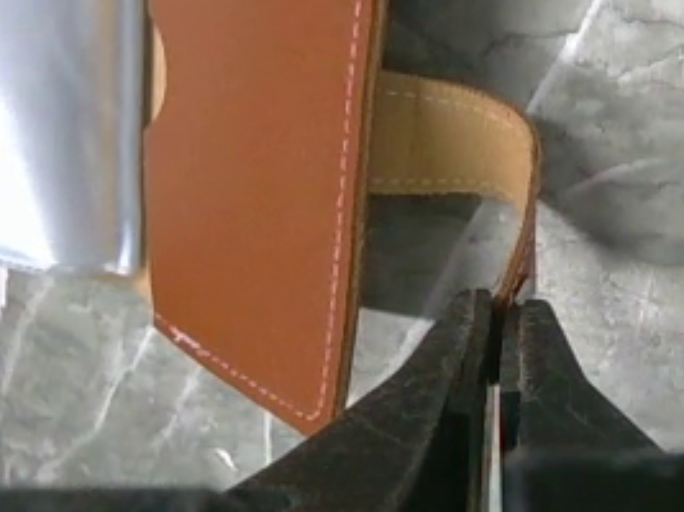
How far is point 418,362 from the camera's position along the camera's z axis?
117mm

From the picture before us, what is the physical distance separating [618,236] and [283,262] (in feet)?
0.18

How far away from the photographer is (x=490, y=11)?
0.17 meters

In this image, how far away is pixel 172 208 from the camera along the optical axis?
193 mm

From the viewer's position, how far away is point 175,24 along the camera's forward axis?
0.599 ft

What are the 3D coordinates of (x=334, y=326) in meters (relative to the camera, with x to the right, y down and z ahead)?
(-0.001, 0.011, 0.164)

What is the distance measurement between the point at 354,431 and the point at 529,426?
16 mm

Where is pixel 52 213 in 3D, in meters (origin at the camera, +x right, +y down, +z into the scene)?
(-0.055, -0.009, 0.211)

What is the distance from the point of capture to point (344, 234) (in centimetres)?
15.8

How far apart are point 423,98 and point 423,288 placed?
4.0cm

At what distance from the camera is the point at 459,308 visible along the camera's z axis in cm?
14.0

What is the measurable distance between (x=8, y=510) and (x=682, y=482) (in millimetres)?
23

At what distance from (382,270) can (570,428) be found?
10.7cm

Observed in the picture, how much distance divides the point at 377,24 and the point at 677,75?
0.05 metres

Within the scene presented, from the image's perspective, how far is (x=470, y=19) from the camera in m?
0.17

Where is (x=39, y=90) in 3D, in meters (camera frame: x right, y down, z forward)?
(-0.055, -0.031, 0.201)

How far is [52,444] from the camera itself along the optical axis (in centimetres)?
26.6

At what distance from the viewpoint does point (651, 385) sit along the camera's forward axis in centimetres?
17.1
